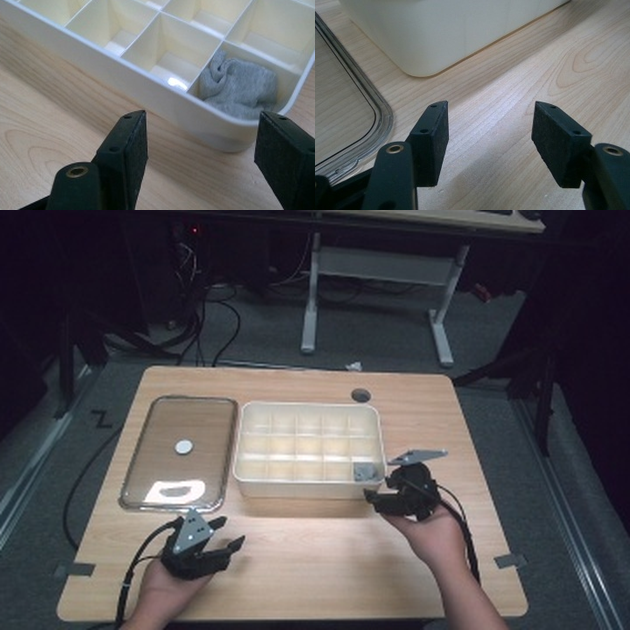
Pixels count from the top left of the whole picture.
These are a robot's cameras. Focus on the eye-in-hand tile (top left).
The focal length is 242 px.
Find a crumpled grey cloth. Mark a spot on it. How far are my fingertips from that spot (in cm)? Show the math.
Where the fingertips would meet: at (201, 134), depth ≈ 11.2 cm
Crumpled grey cloth: at (239, 88), depth ≈ 17.8 cm
Ahead = object depth − fingertip depth = 17.8 − 11.2 = 6.6 cm
Right of the fingertips ≈ 3.3 cm
Down from the fingertips ≈ -3.1 cm
Straight-line distance = √(ahead² + right² + down²) = √(6.6² + 3.3² + (-3.1)²) = 8.0 cm
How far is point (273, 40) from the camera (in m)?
0.232
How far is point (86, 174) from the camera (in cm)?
6.6
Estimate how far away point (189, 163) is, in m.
0.192
